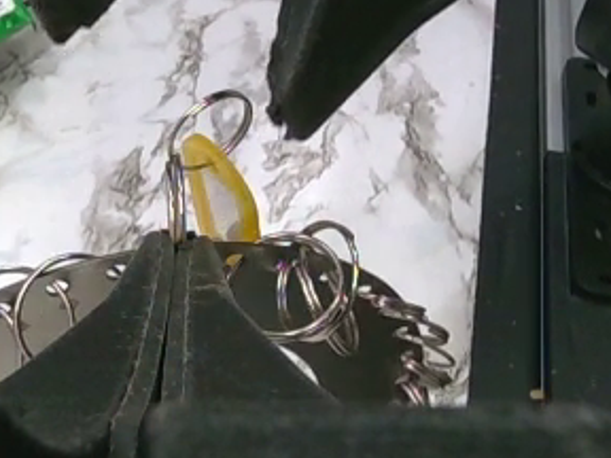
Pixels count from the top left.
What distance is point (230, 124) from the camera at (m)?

about 0.525 m

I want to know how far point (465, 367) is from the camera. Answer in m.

about 0.423 m

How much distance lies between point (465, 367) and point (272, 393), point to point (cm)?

about 35.4 cm

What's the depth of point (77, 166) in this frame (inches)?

about 19.4 in

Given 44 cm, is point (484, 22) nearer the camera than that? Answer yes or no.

no

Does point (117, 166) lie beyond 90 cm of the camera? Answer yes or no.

no

